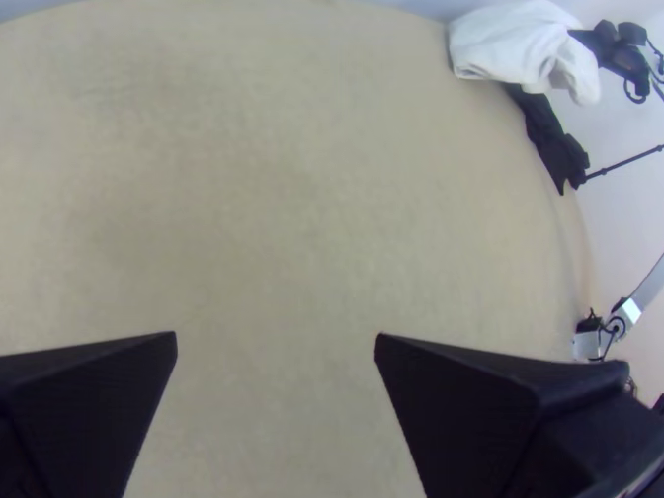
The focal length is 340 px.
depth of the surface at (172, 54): 24.8 cm.
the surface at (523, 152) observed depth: 56.1 cm.
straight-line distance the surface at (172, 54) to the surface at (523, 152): 59.7 cm.
